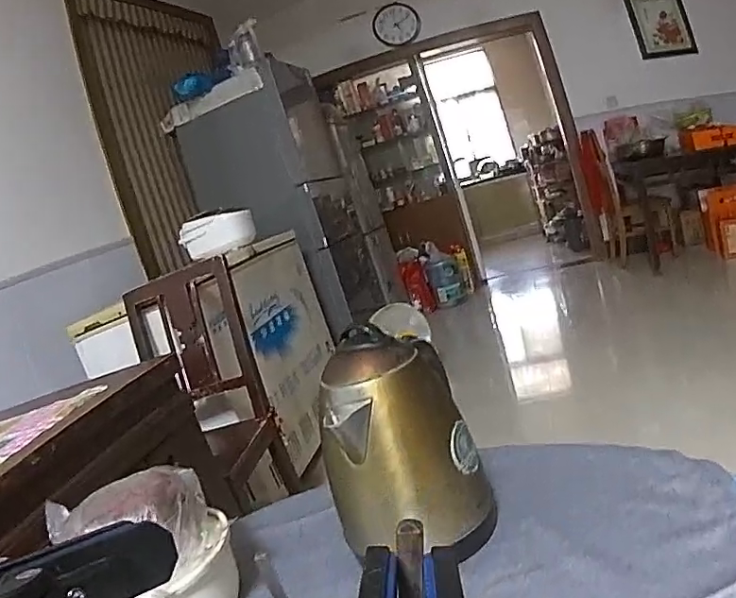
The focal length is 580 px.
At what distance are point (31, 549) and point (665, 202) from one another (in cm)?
424.9

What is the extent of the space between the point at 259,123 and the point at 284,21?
6.900 feet

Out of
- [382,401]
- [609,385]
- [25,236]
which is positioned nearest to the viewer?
[382,401]

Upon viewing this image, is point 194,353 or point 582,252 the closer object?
point 194,353

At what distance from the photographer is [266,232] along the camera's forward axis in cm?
296.6

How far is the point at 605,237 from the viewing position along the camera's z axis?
13.728 ft

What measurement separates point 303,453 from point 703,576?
1.920m

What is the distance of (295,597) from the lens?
51.8cm

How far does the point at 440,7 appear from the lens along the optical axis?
13.641 ft

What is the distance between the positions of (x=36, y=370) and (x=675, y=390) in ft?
7.541

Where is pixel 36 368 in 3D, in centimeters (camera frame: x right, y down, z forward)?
(-116.2, 19.4, 179.2)

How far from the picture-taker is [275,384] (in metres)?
2.110

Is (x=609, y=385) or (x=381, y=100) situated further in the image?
(x=381, y=100)

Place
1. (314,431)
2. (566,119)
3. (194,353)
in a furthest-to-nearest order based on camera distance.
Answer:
(566,119) > (314,431) > (194,353)

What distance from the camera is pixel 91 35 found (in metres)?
2.517

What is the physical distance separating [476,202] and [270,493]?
373.4cm

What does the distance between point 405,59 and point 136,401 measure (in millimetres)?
4100

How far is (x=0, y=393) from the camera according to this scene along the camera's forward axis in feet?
5.278

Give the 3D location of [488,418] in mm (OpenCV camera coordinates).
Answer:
(472, 459, 2200)

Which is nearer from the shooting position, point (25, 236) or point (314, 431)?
point (25, 236)

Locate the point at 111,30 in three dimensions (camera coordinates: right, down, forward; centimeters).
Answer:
(-137.1, -150.1, 268.7)

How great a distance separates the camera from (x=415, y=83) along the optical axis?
14.671ft

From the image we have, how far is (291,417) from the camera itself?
85.07 inches
